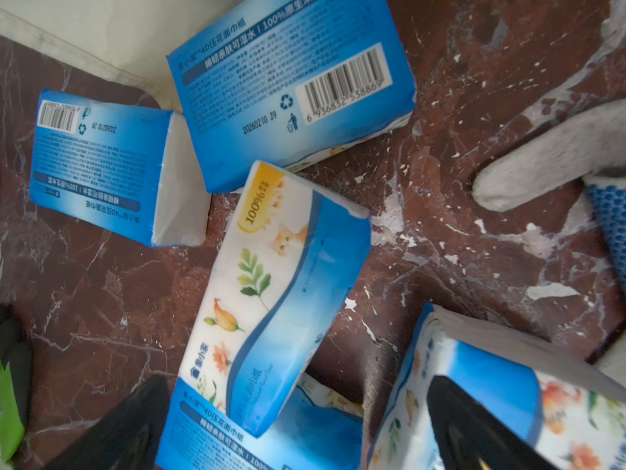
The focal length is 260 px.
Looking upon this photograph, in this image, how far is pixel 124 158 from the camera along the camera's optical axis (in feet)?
0.573

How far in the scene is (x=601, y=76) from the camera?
0.570ft

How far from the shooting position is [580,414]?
12.5 cm

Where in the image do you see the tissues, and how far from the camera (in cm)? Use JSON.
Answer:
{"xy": [274, 293], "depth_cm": 13.7}

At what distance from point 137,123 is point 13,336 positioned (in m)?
0.354

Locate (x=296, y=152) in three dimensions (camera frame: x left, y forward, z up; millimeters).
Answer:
(10, 154, 45)

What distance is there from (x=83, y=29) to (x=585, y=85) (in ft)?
1.026

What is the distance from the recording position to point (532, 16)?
0.587ft

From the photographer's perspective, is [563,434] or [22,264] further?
[22,264]

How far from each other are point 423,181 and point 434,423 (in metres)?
0.149

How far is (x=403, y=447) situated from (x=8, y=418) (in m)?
0.496

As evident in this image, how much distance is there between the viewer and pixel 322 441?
17.0 centimetres

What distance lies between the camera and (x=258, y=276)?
13.9 centimetres

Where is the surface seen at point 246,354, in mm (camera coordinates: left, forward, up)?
(37, 143, -61)

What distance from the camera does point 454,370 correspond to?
5.35 inches

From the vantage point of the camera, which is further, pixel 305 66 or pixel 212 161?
pixel 212 161

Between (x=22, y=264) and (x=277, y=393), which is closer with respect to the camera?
(x=277, y=393)

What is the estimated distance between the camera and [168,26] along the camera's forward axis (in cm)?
18.2
